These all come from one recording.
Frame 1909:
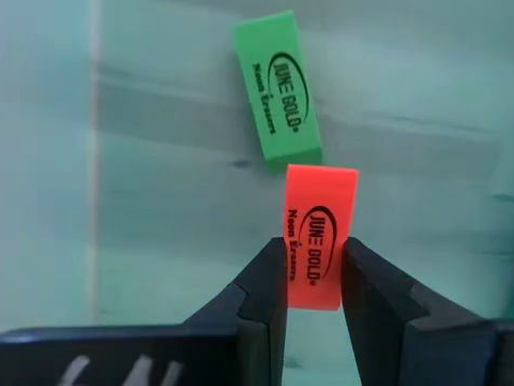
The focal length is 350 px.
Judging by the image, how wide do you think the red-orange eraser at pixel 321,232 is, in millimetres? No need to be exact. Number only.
18

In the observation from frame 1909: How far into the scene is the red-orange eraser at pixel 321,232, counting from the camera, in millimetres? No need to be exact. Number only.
97

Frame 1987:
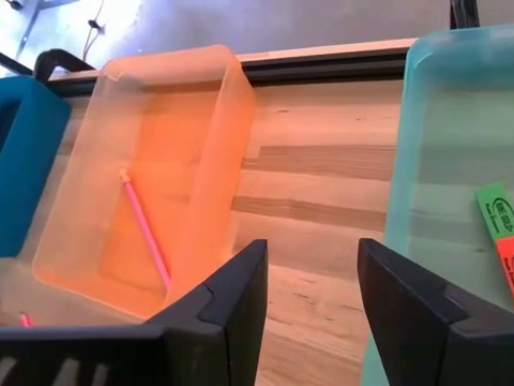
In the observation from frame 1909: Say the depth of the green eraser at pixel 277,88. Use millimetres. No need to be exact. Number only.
111

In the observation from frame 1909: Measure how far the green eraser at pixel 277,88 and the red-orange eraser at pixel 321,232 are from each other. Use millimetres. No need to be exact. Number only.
48

